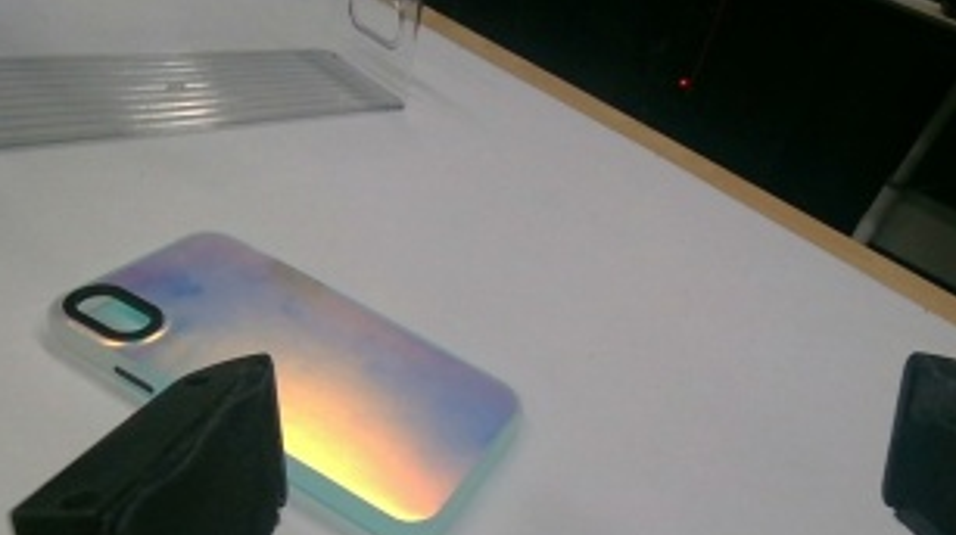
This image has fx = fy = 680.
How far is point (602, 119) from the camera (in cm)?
55.6
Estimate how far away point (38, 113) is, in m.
0.31
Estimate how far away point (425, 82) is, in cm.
47.3
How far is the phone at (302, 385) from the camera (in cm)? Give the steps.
True size ≈ 14.6 cm
Edges: (104, 274), (479, 485)
Size in pixels = √((479 − 104)² + (485 − 274)²) = 430 px
Depth = focal length × true size / size in pixels = 680 × 14.6 / 430 = 23.1 cm
